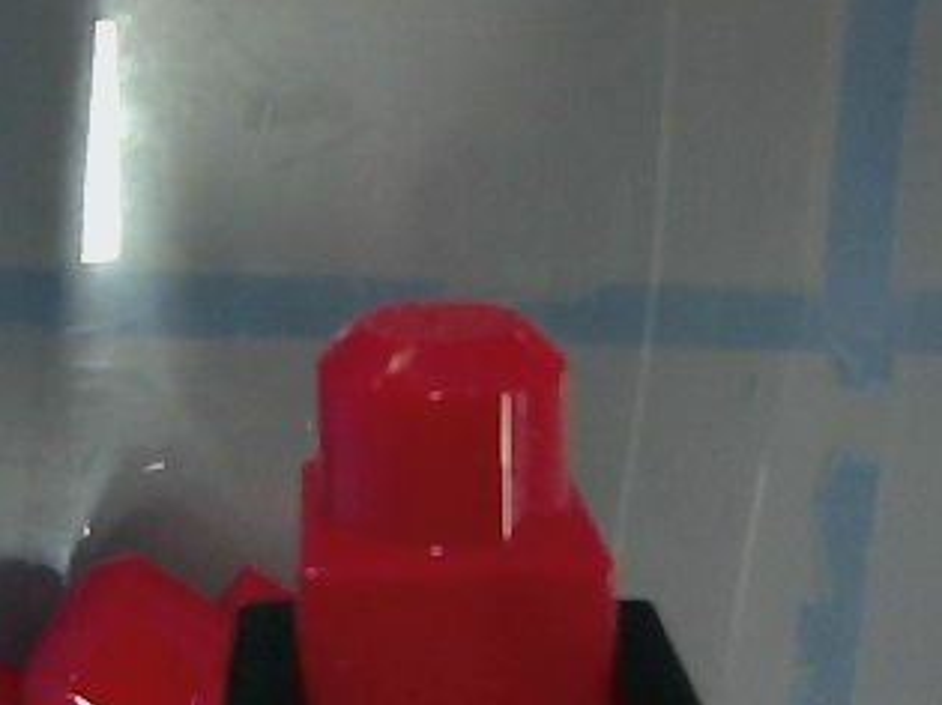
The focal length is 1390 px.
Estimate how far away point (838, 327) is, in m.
0.21
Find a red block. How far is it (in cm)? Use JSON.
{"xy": [459, 572], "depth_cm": 13.3}
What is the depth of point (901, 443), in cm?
21.6
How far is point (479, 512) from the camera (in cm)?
13.6
